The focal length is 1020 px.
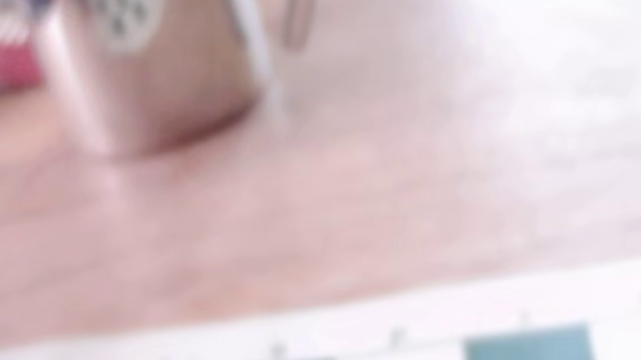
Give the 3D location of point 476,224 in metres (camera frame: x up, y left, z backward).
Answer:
(-0.015, -0.053, -0.347)

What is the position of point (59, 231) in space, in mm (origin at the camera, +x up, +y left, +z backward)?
(-20, 108, -407)

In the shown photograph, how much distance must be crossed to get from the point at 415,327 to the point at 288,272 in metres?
0.057

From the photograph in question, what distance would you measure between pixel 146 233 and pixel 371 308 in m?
0.109

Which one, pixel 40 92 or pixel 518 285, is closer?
pixel 518 285

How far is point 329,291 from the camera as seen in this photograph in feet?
1.097

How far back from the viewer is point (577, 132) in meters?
0.385

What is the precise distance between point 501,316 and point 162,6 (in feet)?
0.670

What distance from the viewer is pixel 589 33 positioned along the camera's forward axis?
0.458 meters

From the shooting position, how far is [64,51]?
42.8 cm

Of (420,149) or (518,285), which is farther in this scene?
(420,149)

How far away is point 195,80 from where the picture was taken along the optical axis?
440mm

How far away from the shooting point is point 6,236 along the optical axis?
0.414 metres

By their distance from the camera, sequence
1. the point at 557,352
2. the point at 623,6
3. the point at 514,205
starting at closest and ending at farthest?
the point at 557,352 → the point at 514,205 → the point at 623,6

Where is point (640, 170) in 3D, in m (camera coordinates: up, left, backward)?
(0.004, -0.116, -0.356)

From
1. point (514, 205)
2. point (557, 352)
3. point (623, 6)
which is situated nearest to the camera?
point (557, 352)

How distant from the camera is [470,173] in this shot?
0.376 metres

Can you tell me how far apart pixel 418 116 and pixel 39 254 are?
0.167 metres

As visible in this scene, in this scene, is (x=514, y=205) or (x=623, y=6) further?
(x=623, y=6)

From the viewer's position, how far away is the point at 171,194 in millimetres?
412

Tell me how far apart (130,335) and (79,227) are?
0.275 ft

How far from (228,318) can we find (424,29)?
0.218 meters

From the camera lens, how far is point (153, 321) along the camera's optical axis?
34.2 cm
